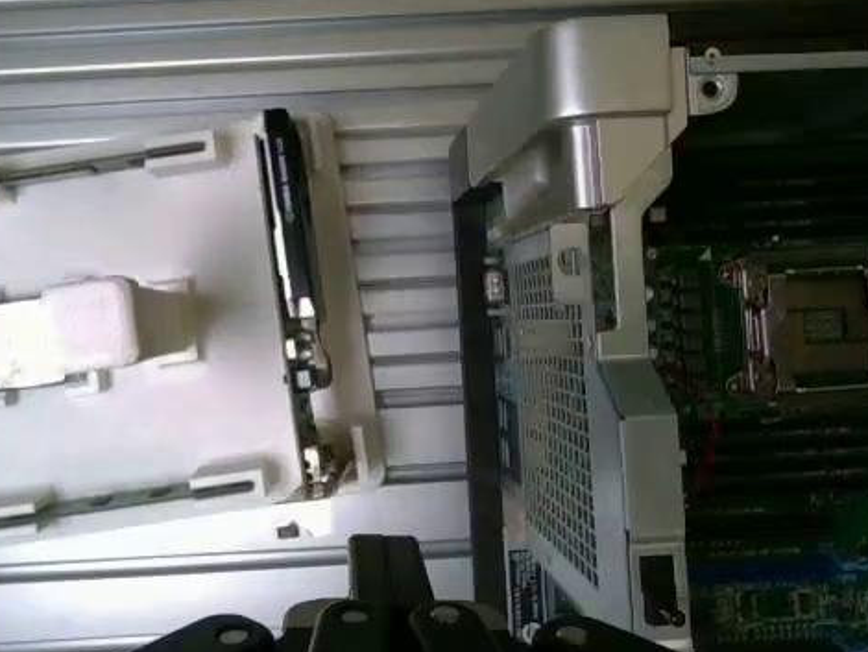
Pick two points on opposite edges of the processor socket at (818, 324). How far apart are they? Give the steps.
True span ≈ 6.1 cm
Endpoints: (814, 267), (823, 389)
Apparent span = √((823 − 814)² + (389 − 267)²) = 122 px
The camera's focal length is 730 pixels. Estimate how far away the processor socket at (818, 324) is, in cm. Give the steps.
Depth = focal length × true span / apparent span = 730 × 6.1 / 122 = 36.5 cm
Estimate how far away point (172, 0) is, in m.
0.386
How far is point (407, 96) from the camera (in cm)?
38.5
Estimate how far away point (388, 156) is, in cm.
38.4
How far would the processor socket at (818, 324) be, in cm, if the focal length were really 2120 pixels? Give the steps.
Depth = focal length × true span / apparent span = 2120 × 6.1 / 122 = 106.0 cm
